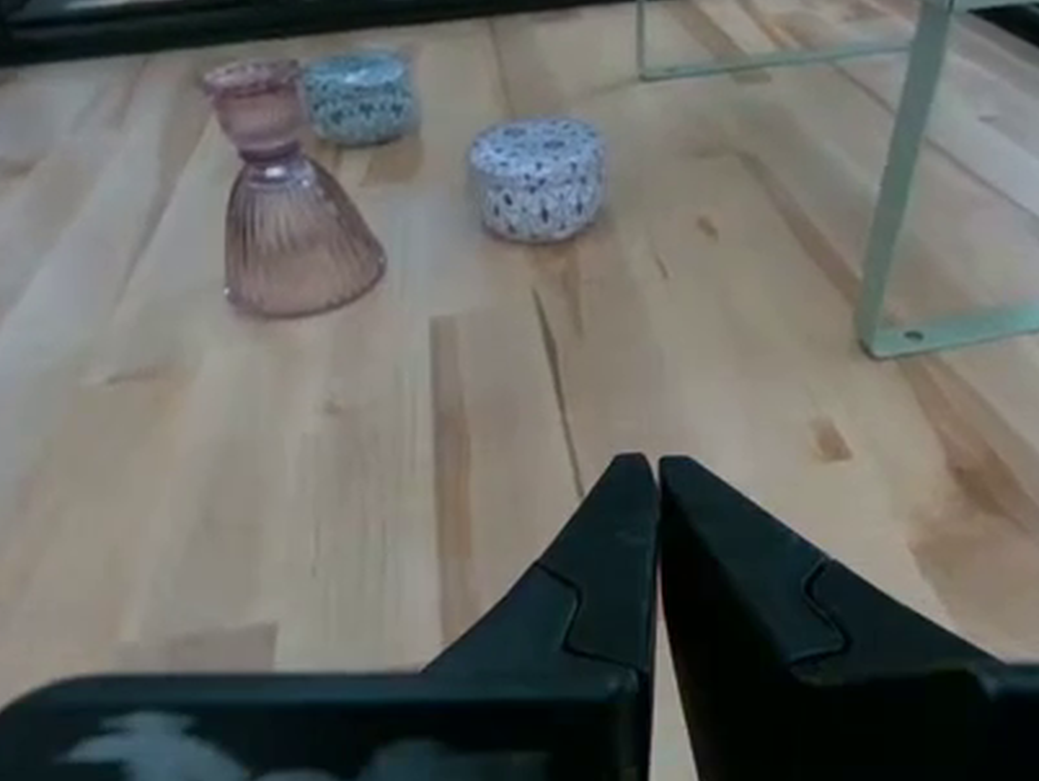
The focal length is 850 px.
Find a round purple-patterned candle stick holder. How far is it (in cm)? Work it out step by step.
Pixel: (533, 156)
Endpoints: (471, 181), (603, 181)
Span in the image = 603 - 471 = 132 px
True span: about 5.8 cm
Distance from the camera = focal length * true span / span in the image = 850 * 5.8 / 132 = 37.3 cm
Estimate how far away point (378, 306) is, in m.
0.350
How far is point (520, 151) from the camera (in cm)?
36.6
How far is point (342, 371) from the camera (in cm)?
31.6
